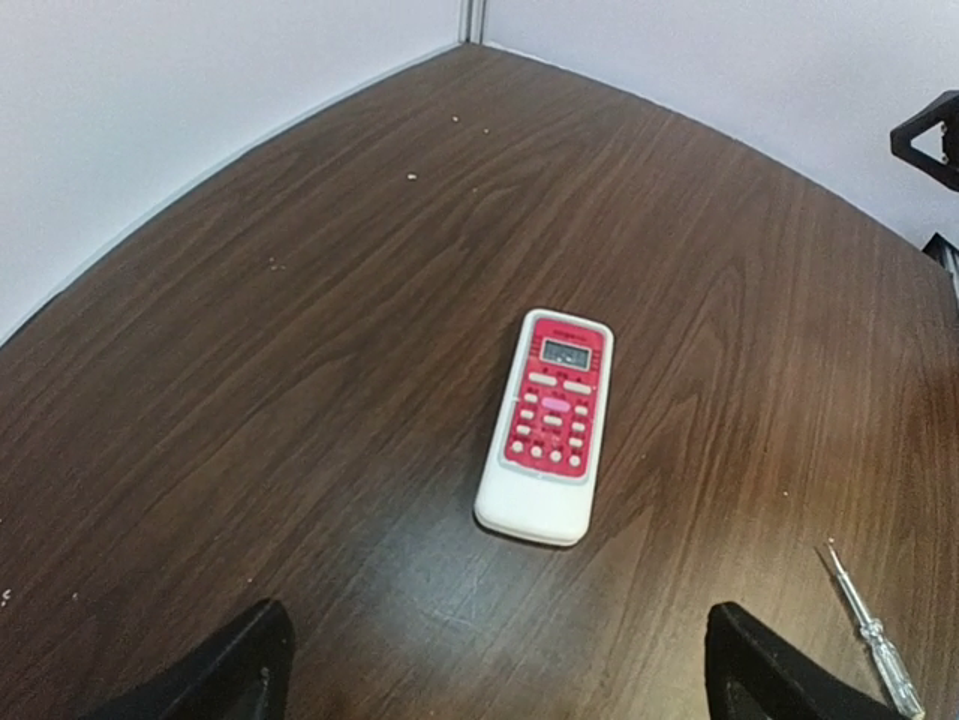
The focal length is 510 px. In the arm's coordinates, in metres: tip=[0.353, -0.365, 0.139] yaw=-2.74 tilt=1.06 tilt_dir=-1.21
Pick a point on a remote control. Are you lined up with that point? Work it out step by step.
Remote control: pixel (537, 483)
Where the gripper would land if lowered straight down: (473, 668)
Error right in the image: about 0.027 m
Error up in the image: about 0.084 m
Image right, in the arm's axes = (cos(yaw), sin(yaw)) = (cos(-2.74), sin(-2.74)) = (-0.920, -0.391)
Image up, in the arm's axes = (-sin(yaw), cos(yaw)) = (0.391, -0.920)
Move = error right * image right + error up * image up = 0.027 * (-0.920, -0.391) + 0.084 * (0.391, -0.920) = (0.008, -0.088) m
New position = tip + move = (0.353, -0.365) + (0.008, -0.088) = (0.361, -0.453) m
Distance to move = sqrt(0.008^2 + (-0.088)^2) = 0.088 m
Lined up (within 0.02 m)? 0.088 >= 0.02, so no
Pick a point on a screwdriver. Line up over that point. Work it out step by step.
Screwdriver: pixel (887, 659)
Where the gripper would land if lowered straight down: (473, 668)
Error right in the image: about 0.237 m
Error up in the image: about -0.026 m
Image right, in the arm's axes = (cos(yaw), sin(yaw)) = (cos(-2.74), sin(-2.74)) = (-0.920, -0.391)
Image up, in the arm's axes = (-sin(yaw), cos(yaw)) = (0.391, -0.920)
Move = error right * image right + error up * image up = 0.237 * (-0.920, -0.391) + (-0.026) * (0.391, -0.920) = (-0.228, -0.069) m
New position = tip + move = (0.353, -0.365) + (-0.228, -0.069) = (0.125, -0.434) m
Distance to move = sqrt((-0.228)^2 + (-0.069)^2) = 0.238 m
Lined up before the move (within 0.02 m)? 0.238 >= 0.02, so no
